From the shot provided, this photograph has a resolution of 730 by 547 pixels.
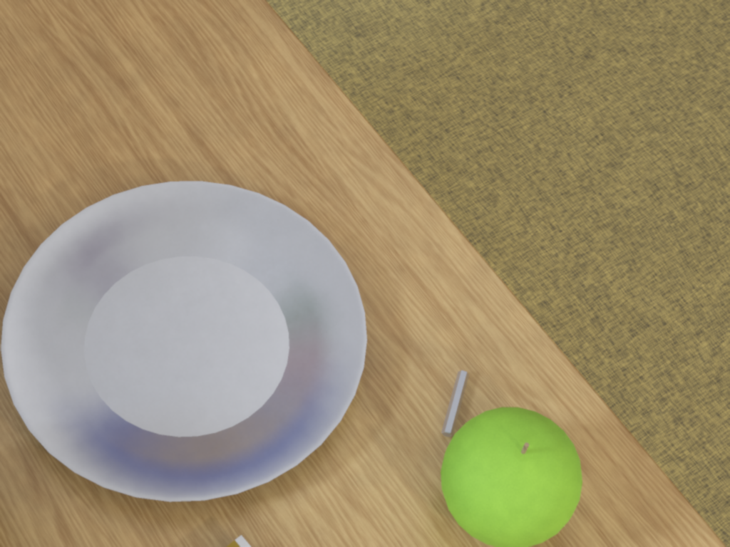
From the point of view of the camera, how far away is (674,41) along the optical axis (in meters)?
1.806

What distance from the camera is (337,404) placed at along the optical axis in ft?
2.539

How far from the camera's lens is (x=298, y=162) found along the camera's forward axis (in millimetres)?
884

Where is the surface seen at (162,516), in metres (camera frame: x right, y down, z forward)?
(-0.116, 0.139, 0.750)

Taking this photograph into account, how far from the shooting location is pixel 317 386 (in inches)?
30.94

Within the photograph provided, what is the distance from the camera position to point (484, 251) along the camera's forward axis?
160.5 cm

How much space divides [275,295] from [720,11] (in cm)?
122.0

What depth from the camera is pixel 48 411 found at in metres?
0.760

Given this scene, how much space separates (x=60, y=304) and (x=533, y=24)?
114.1 centimetres

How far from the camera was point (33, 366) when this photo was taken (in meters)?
0.774

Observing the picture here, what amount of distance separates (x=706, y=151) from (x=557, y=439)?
1078 millimetres

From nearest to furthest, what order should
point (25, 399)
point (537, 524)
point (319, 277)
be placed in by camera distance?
point (537, 524) → point (25, 399) → point (319, 277)

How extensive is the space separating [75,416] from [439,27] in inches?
44.65

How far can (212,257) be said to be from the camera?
835mm

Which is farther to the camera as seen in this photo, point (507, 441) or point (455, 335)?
point (455, 335)

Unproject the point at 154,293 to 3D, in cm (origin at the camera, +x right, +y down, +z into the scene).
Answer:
(-13.2, 1.2, 81.9)

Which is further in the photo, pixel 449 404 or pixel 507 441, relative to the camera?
pixel 449 404
